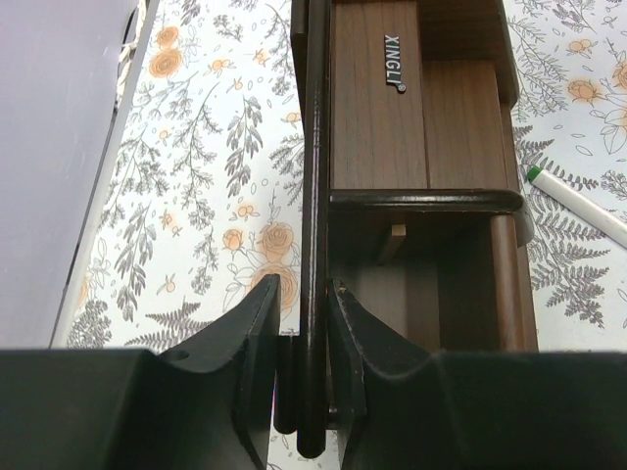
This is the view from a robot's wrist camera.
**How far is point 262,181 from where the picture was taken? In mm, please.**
I'd say 338 millimetres.

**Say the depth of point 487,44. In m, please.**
Close to 0.188 metres.

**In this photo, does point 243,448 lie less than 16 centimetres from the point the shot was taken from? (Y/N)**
Y

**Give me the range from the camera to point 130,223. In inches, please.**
It's roughly 13.9 inches from the lens.

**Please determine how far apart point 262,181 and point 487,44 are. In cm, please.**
Best guess: 20.2 centimetres.

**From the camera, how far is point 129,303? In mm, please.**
Its depth is about 325 millimetres.

